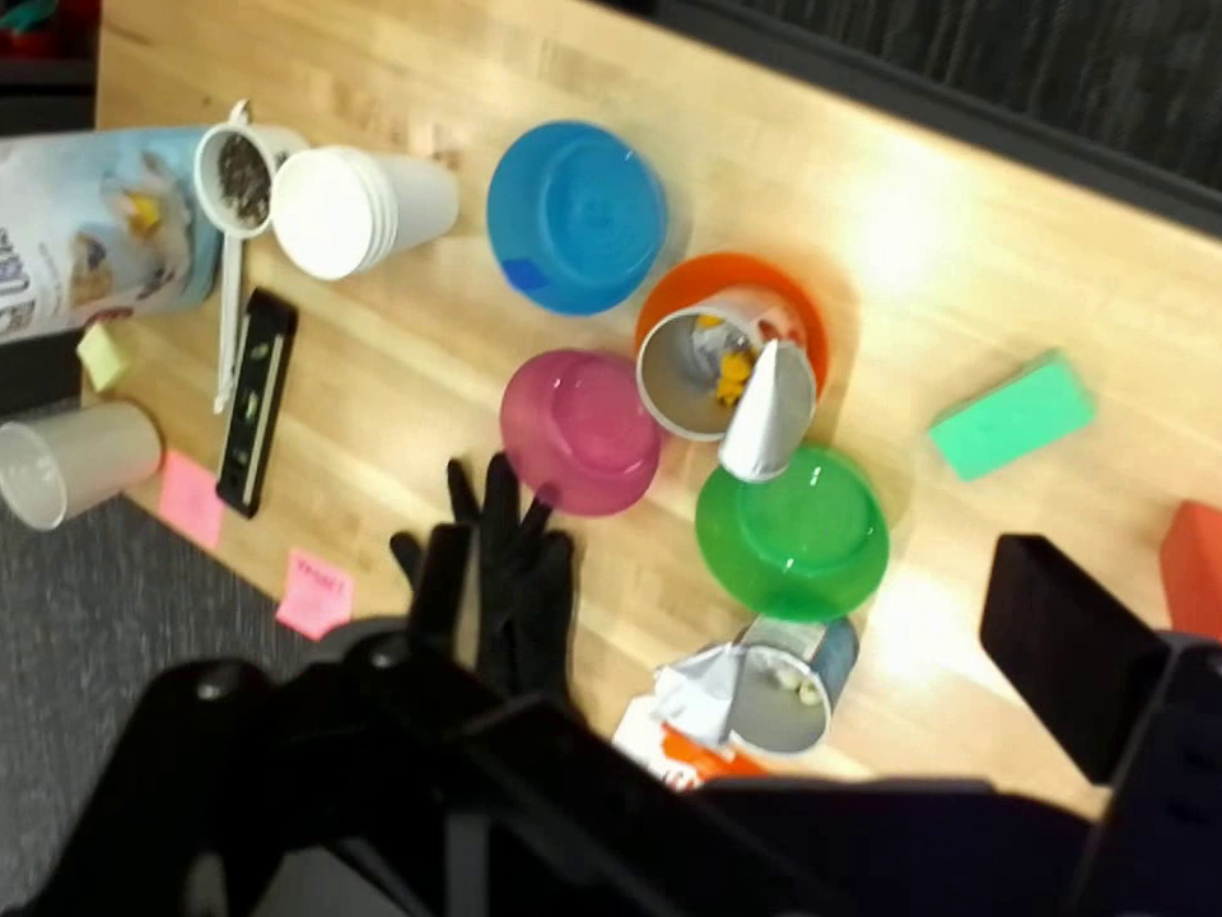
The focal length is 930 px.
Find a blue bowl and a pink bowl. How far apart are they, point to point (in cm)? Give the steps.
Blue bowl: at (577, 215), depth: about 61.8 cm
Pink bowl: at (582, 433), depth: about 67.1 cm
Difference across the image: about 14.3 cm
Depth difference = 67.1 - 61.8 = 5.3 cm
Total distance = sqrt(difference across the image^2 + depth difference^2) = sqrt(14.3^2 + 5.3^2) = 15.3 cm
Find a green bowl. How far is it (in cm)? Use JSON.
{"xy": [794, 535], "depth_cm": 61.5}
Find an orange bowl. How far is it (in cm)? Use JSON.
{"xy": [736, 274], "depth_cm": 54.4}
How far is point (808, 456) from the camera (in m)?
0.591
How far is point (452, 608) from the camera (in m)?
0.128
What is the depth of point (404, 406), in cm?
74.1
